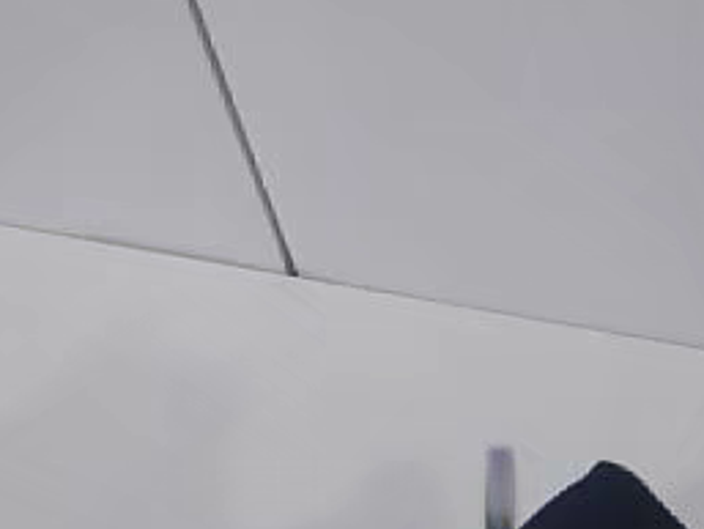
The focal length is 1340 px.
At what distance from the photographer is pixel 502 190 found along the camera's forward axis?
1.961 feet

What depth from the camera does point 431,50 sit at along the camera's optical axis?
568mm

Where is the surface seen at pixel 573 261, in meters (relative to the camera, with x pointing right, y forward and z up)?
(0.100, 0.602, 0.002)

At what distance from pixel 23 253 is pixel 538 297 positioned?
1.108ft

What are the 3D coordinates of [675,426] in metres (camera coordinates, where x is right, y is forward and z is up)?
(0.137, 0.556, -0.068)

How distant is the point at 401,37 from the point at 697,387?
19.6 cm

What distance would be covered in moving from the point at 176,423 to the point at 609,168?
0.244m

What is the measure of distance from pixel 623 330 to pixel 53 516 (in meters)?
0.273

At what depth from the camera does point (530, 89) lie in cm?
55.2

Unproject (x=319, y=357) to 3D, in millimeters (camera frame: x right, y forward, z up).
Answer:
(-16, 663, -46)

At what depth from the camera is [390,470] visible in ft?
1.919

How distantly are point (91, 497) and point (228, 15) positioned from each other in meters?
0.227

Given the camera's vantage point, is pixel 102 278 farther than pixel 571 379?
Yes

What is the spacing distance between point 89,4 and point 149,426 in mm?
203

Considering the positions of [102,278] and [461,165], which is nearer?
[461,165]

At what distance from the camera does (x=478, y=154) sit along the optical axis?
1.945 feet

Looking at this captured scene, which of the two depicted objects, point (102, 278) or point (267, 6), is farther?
point (102, 278)

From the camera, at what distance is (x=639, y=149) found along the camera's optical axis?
1.770ft

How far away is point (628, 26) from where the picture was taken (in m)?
0.506

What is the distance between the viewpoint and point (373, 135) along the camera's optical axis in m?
0.622

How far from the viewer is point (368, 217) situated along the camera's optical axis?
0.662 metres
